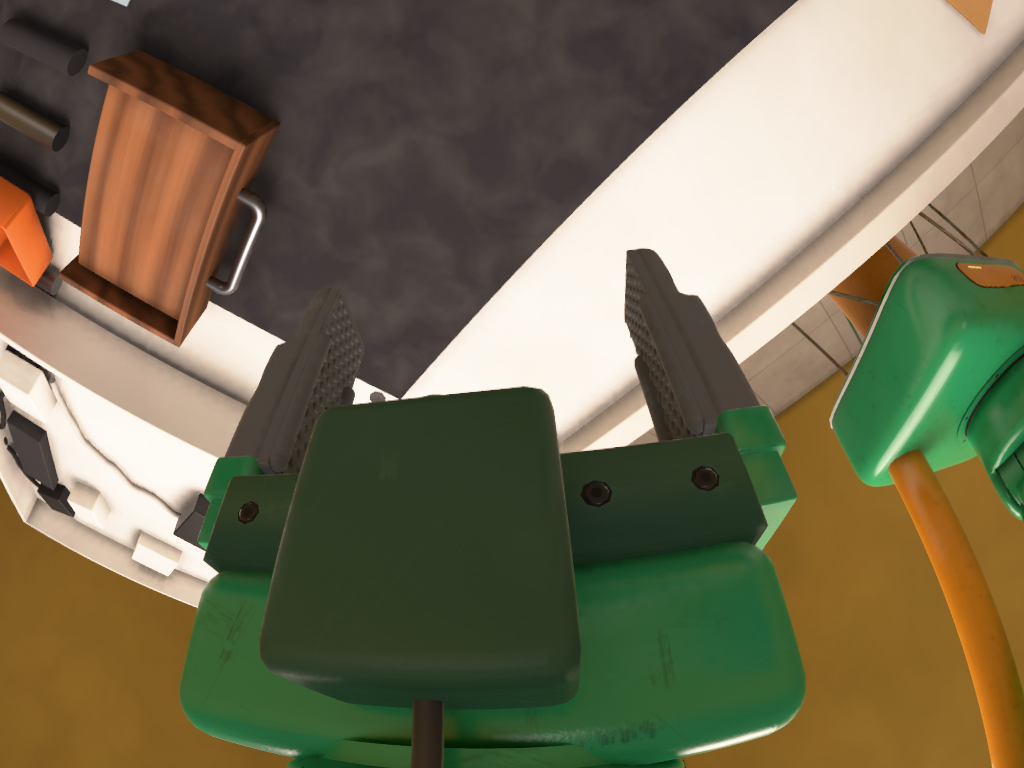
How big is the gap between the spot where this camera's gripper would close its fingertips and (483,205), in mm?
235

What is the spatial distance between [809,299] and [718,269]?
0.10m

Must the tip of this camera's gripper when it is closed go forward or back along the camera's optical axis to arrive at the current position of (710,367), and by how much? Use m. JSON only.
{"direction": "back", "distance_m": 0.057}

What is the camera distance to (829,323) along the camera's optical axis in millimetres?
1363

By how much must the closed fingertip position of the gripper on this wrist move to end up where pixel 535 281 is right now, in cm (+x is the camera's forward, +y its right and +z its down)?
(27.4, 3.1, -6.7)

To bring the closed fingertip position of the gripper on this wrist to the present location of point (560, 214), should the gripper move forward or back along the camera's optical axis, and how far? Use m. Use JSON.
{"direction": "forward", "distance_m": 0.212}

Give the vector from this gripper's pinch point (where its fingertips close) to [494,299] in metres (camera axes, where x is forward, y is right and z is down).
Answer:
(0.286, -0.008, -0.052)

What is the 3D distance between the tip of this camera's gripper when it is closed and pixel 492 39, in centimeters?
24.0

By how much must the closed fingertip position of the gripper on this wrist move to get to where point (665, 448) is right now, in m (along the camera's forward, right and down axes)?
(-0.082, 0.034, 0.039)

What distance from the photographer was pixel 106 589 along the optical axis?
142.4 cm

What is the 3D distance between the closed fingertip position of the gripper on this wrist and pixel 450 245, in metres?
0.25

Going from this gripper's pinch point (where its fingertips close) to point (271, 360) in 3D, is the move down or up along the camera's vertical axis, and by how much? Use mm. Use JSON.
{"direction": "down", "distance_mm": 22}

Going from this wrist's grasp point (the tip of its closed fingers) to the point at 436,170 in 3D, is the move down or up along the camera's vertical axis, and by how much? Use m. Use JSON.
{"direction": "up", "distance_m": 0.139}

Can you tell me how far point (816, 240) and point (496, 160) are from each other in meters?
0.33

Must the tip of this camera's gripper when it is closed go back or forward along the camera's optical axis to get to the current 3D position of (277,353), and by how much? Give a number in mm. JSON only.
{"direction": "back", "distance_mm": 32}

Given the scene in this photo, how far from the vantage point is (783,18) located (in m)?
0.25

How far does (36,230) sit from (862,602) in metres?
2.01

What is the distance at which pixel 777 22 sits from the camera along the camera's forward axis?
0.25 metres

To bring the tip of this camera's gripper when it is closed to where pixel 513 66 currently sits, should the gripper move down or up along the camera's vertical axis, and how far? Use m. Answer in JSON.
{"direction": "up", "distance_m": 0.199}

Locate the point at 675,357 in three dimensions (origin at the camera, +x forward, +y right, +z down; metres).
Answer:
(0.104, 0.038, -0.006)
